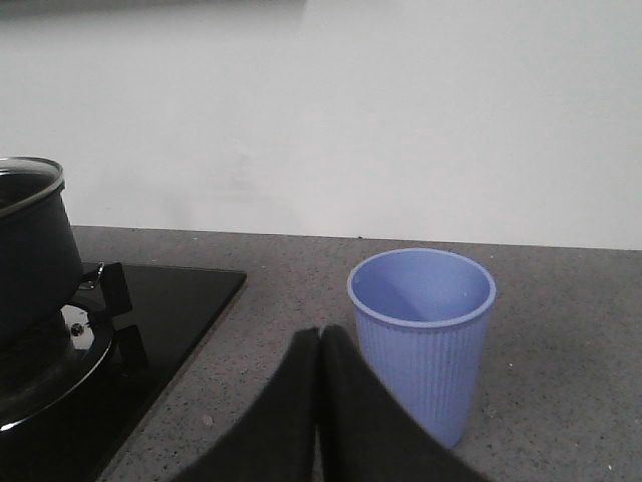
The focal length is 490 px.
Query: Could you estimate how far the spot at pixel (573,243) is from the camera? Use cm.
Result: About 53.1 cm.
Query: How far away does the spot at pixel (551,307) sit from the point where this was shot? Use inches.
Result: About 16.9 in.
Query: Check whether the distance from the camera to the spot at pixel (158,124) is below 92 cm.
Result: Yep.
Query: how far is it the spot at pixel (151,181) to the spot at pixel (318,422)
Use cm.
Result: About 57.3 cm.
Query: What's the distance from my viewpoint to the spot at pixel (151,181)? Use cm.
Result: About 61.7 cm.
